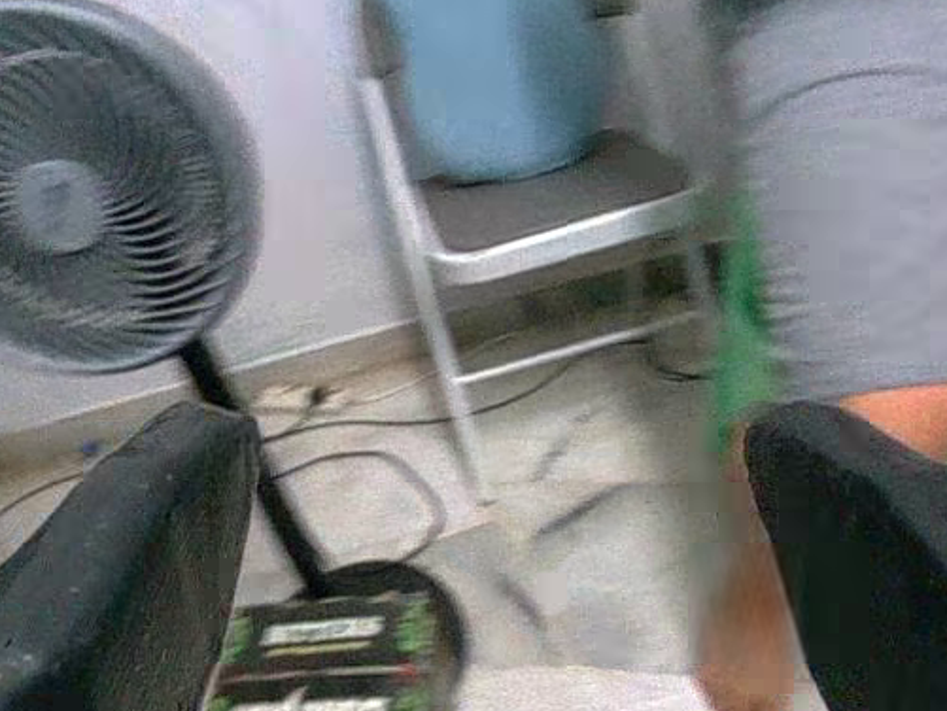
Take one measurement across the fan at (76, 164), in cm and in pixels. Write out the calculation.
Real span ≈ 24.8 cm
Edges: (33, 363), (110, 8)
Apparent span = sqrt((110 - 33)^2 + (363 - 8)^2) = 363 px
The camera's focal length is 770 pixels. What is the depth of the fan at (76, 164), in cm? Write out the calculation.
Distance from the camera = focal length * real span / apparent span = 770 * 24.8 / 363 = 52.6 cm
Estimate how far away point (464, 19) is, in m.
1.041
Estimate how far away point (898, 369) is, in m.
0.462
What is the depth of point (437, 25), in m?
1.047
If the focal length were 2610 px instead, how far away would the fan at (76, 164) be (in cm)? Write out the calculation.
Distance from the camera = focal length * real span / apparent span = 2610 * 24.8 / 363 = 178.3 cm
